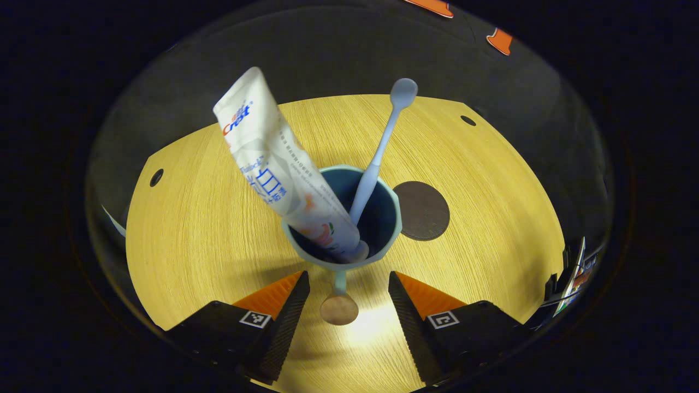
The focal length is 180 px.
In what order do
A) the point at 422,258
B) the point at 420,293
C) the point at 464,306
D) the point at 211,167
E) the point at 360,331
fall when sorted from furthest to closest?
1. the point at 211,167
2. the point at 422,258
3. the point at 360,331
4. the point at 420,293
5. the point at 464,306

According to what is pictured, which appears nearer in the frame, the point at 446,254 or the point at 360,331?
the point at 360,331

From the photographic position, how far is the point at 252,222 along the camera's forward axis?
220 millimetres

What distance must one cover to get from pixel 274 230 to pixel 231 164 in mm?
179

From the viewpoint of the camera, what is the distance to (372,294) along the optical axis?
0.180 m

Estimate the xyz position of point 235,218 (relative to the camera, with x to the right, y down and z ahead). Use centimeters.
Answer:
(-17.0, 3.0, 22.1)

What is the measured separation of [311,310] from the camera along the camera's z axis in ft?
0.548

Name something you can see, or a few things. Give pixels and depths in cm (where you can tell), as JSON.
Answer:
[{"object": "white toothpaste tube", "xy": [278, 168]}, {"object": "pale blue toothbrush", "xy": [376, 164]}, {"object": "round wooden knob", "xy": [339, 309]}, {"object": "teal cup", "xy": [339, 256]}, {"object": "dark round coaster", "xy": [421, 210], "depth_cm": 23.5}, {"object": "wooden desktop", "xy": [191, 230]}]

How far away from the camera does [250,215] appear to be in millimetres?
226

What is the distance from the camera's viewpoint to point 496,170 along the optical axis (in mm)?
296

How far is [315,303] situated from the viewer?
172 mm

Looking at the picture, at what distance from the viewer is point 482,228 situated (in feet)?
0.735

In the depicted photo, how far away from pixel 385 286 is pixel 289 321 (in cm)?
13.9

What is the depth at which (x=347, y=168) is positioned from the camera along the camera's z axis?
0.144m

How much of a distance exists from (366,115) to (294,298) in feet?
1.287

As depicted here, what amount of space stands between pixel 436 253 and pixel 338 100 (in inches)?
16.94

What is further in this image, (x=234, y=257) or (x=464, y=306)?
(x=234, y=257)

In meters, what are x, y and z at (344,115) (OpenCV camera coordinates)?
(-0.008, -0.211, 0.342)
